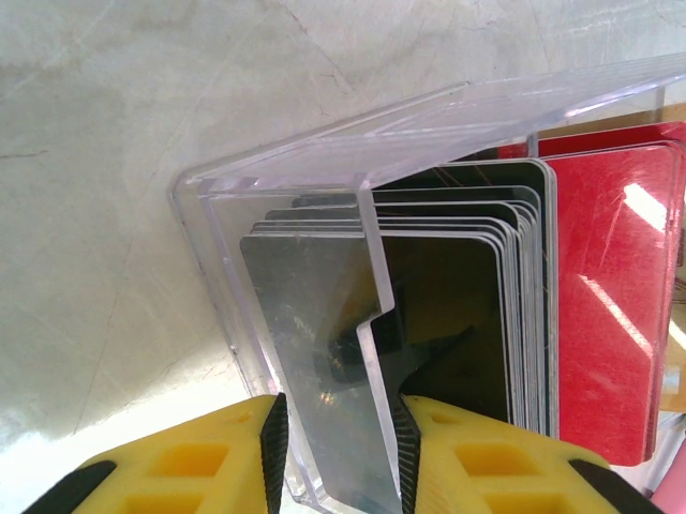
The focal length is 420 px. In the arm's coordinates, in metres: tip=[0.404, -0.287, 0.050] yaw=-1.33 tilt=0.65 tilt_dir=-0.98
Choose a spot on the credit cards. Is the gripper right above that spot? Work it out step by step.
Credit cards: pixel (450, 311)
Spot straight below the gripper: (340, 417)
Offset right in the image ≈ 0.008 m
Offset up in the image ≈ 0.030 m
Image right, in the arm's axes = (cos(yaw), sin(yaw)) = (cos(-1.33), sin(-1.33)) = (0.238, -0.971)
Image up, in the arm's axes = (-sin(yaw), cos(yaw)) = (0.971, 0.238)
Move = offset right × image right + offset up × image up = 0.008 × (0.238, -0.971) + 0.030 × (0.971, 0.238) = (0.031, -0.001) m
New position = tip + move = (0.404, -0.287) + (0.031, -0.001) = (0.435, -0.288) m
Length of the move = √(0.031² + (-0.001)²) = 0.031 m
Lined up (within 0.02 m)? 0.031 ≥ 0.02, so no
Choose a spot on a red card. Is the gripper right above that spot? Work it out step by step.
Red card: pixel (611, 301)
Spot straight below the gripper: (340, 417)
Offset right in the image ≈ 0.051 m
Offset up in the image ≈ 0.024 m
Image right, in the arm's axes = (cos(yaw), sin(yaw)) = (cos(-1.33), sin(-1.33)) = (0.238, -0.971)
Image up, in the arm's axes = (-sin(yaw), cos(yaw)) = (0.971, 0.238)
Move = offset right × image right + offset up × image up = 0.051 × (0.238, -0.971) + 0.024 × (0.971, 0.238) = (0.035, -0.044) m
New position = tip + move = (0.404, -0.287) + (0.035, -0.044) = (0.439, -0.331) m
Length of the move = √(0.035² + (-0.044)²) = 0.056 m
Lined up (within 0.02 m)? 0.056 ≥ 0.02, so no
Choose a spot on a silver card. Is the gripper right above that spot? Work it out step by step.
Silver card: pixel (312, 333)
Spot straight below the gripper: (340, 417)
Offset right in the image ≈ -0.005 m
Offset up in the image ≈ 0.021 m
Image right, in the arm's axes = (cos(yaw), sin(yaw)) = (cos(-1.33), sin(-1.33)) = (0.238, -0.971)
Image up, in the arm's axes = (-sin(yaw), cos(yaw)) = (0.971, 0.238)
Move = offset right × image right + offset up × image up = -0.005 × (0.238, -0.971) + 0.021 × (0.971, 0.238) = (0.019, 0.010) m
New position = tip + move = (0.404, -0.287) + (0.019, 0.010) = (0.423, -0.277) m
Length of the move = √(0.019² + 0.010²) = 0.021 m
Lined up (within 0.02 m)? 0.021 ≥ 0.02, so no
